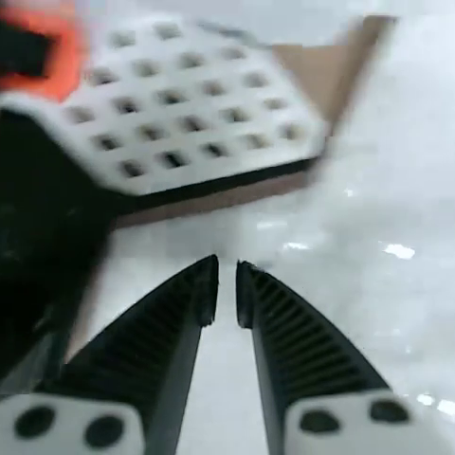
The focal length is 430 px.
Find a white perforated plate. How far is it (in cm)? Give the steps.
Position in the image: (232, 95)
Endpoints: (138, 18), (175, 187)
Size in the image = sqrt((175 - 138)**2 + (187 - 18)**2) = 173 px
Real size ~ 4.7 cm
Distance = focal length * real size / size in the image = 430 * 4.7 / 173 = 11.7 cm
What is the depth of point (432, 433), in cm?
7.6
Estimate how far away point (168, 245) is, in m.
0.15
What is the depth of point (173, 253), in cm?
15.1
